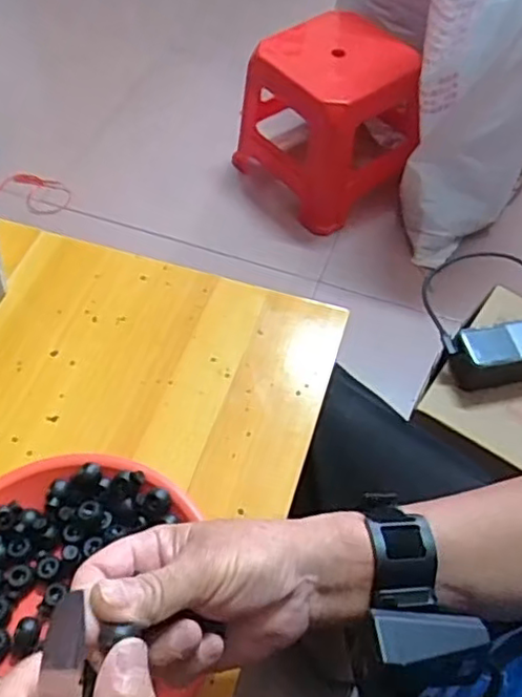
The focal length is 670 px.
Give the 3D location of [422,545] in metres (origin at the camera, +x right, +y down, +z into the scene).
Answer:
(0.092, 0.111, 0.378)

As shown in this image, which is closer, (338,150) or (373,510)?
(373,510)

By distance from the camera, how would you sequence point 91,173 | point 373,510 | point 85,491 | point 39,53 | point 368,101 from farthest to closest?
point 39,53
point 91,173
point 368,101
point 85,491
point 373,510

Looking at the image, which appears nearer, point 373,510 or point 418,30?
point 373,510

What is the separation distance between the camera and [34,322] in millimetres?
571

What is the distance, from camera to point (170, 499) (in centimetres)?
46.0

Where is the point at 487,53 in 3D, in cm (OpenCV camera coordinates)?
(36.2, -47.2, 104.3)

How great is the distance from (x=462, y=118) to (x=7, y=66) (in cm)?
98.2

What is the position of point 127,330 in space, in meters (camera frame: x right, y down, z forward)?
(-0.113, -0.016, 0.572)

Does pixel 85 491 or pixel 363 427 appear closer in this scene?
pixel 85 491

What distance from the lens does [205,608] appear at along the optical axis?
1.090ft

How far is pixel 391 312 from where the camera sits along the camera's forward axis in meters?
1.167

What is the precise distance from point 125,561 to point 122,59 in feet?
4.751

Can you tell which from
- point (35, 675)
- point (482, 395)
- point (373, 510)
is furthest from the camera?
point (482, 395)

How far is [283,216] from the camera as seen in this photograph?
1.247 metres

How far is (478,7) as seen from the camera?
96.8cm

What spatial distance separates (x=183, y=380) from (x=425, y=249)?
30.70 inches

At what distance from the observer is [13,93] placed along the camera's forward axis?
1.444 metres

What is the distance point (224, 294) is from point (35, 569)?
0.267m

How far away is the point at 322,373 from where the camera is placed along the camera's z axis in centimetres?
54.9

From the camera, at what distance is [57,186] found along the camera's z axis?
4.332ft

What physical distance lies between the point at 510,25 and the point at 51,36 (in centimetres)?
99.9

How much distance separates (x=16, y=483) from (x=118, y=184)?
3.198 ft
